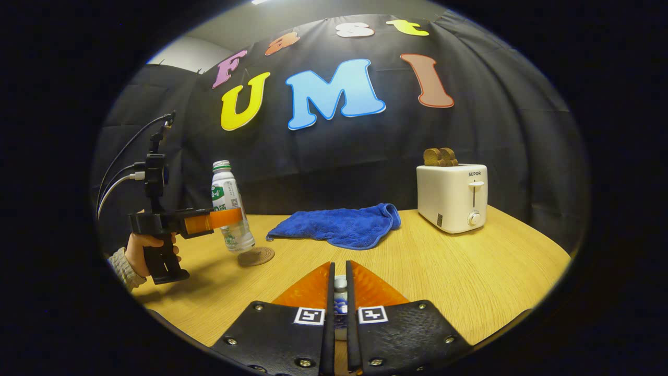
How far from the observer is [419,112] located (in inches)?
18.44

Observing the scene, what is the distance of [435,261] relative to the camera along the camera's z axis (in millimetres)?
236

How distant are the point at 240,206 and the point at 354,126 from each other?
0.478 m

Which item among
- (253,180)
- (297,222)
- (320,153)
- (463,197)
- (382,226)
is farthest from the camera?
(253,180)

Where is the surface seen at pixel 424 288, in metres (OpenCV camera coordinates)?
(0.126, 0.129, 0.181)

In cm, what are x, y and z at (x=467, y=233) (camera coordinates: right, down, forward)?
(31.3, 7.4, 29.5)

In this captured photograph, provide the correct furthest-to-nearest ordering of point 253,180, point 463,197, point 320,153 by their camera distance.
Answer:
point 253,180 > point 320,153 > point 463,197

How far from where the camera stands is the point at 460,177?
0.270 meters

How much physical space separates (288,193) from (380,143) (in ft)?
1.379

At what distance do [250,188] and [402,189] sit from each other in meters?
0.647

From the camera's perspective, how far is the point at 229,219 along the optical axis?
0.796 ft

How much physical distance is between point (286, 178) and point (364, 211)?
1.135 feet

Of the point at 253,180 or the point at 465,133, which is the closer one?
the point at 465,133

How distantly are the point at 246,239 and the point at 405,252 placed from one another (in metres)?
0.301

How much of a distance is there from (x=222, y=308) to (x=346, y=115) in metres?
0.679

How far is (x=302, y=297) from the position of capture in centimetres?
8.3

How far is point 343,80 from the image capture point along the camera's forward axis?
0.483 m

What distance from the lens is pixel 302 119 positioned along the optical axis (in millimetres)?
572

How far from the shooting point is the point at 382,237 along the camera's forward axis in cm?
38.7

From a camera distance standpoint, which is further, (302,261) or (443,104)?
(443,104)

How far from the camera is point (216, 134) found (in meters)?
0.662

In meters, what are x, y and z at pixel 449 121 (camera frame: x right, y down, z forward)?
(0.432, -0.344, 0.448)

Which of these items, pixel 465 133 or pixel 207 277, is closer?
pixel 207 277
